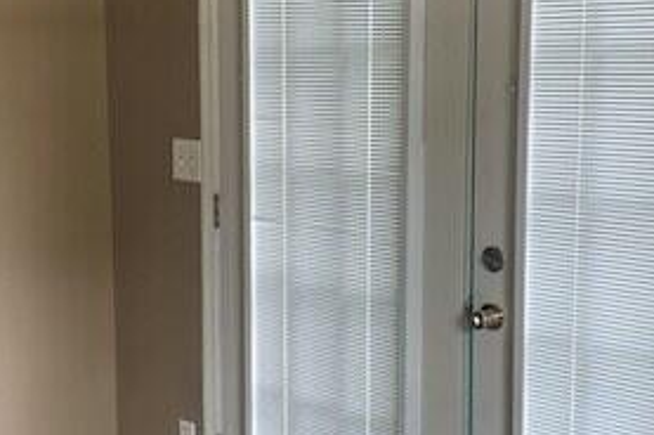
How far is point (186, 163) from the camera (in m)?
3.427
